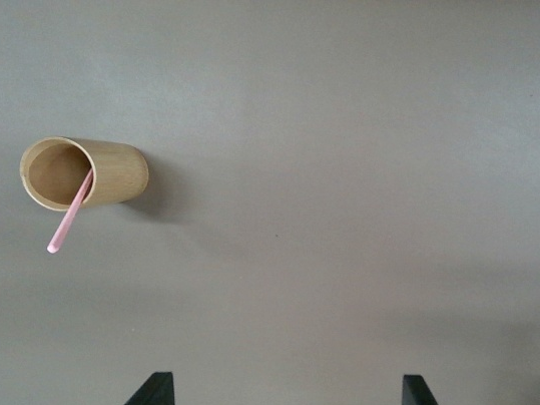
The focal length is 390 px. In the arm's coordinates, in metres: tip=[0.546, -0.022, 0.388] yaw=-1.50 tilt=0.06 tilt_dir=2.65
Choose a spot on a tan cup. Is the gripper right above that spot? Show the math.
Tan cup: at (56, 164)
Going straight down, the gripper lands at: (316, 238)
Gap right in the picture ≈ -0.303 m
Gap up in the picture ≈ 0.106 m
Picture right, in the arm's axes = (cos(yaw), sin(yaw)) = (cos(-1.50), sin(-1.50)) = (0.071, -0.997)
Picture up, in the arm's axes = (-sin(yaw), cos(yaw)) = (0.997, 0.071)
Move = gap right × picture right + gap up × picture up = -0.303 × (0.071, -0.997) + 0.106 × (0.997, 0.071) = (0.084, 0.310) m
Goal = tip + move = (0.546, -0.022) + (0.084, 0.310) = (0.630, 0.288) m
Length of the move = √(0.084² + 0.310²) = 0.321 m
Lined up (within 0.02 m)? 0.321 ≥ 0.02, so no
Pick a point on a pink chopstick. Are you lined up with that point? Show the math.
Pink chopstick: at (60, 235)
Going straight down, the gripper lands at: (316, 238)
Gap right in the picture ≈ -0.237 m
Gap up in the picture ≈ 0.036 m
Picture right, in the arm's axes = (cos(yaw), sin(yaw)) = (cos(-1.50), sin(-1.50)) = (0.071, -0.997)
Picture up, in the arm's axes = (-sin(yaw), cos(yaw)) = (0.997, 0.071)
Move = gap right × picture right + gap up × picture up = -0.237 × (0.071, -0.997) + 0.036 × (0.997, 0.071) = (0.019, 0.239) m
Goal = tip + move = (0.546, -0.022) + (0.019, 0.239) = (0.565, 0.217) m
Length of the move = √(0.019² + 0.239²) = 0.240 m
Lined up (within 0.02 m)? 0.240 ≥ 0.02, so no
